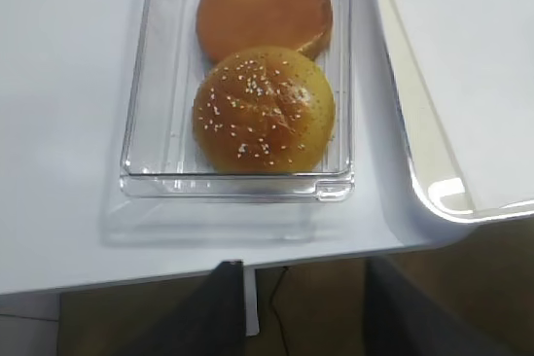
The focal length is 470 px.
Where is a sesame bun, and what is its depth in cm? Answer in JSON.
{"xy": [265, 106], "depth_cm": 28.4}
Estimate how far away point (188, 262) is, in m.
0.305
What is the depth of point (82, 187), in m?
0.327
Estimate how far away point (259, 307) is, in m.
1.089
